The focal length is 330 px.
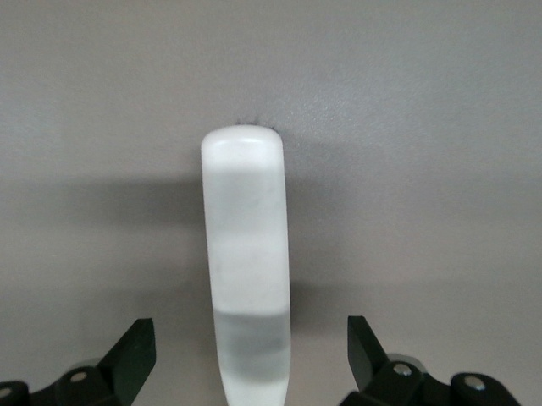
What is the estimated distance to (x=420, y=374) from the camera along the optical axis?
10.2 centimetres

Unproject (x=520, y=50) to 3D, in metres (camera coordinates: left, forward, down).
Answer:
(-0.140, 0.184, -0.087)

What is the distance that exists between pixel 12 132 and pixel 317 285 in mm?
204

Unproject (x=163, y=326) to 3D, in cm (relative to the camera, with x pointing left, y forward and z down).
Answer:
(7.0, 20.8, 7.8)

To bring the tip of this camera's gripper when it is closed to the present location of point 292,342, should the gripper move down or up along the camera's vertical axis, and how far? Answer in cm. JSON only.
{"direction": "down", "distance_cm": 2.9}

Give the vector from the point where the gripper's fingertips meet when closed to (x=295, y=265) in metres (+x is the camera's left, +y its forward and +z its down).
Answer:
(-0.025, 0.038, -0.022)

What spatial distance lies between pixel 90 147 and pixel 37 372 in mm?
153

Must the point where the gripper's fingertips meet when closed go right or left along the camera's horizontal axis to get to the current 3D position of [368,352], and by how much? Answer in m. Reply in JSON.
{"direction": "right", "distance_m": 0.045}

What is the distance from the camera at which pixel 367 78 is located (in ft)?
0.61

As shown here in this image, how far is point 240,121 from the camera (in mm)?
190

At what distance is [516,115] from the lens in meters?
0.19

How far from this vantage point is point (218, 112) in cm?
18.9

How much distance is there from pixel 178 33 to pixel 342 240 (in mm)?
153

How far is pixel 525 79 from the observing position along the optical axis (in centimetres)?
18.6

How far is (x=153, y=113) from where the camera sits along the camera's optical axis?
189 millimetres

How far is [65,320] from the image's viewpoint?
208 mm

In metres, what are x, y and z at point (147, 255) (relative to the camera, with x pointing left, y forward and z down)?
(0.077, 0.202, 0.032)

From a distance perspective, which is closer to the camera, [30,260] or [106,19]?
[106,19]

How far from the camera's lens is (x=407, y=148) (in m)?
0.19

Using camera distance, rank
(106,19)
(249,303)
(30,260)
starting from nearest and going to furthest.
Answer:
(249,303) < (106,19) < (30,260)

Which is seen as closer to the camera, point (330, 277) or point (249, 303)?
point (249, 303)

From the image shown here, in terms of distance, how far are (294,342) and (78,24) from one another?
0.748 ft

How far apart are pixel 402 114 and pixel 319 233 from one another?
0.09 metres

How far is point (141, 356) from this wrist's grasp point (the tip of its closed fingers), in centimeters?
5.3

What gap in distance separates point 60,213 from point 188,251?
0.08 meters

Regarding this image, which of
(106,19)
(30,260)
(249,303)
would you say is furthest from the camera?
(30,260)

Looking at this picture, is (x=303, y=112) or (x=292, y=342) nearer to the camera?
(x=303, y=112)
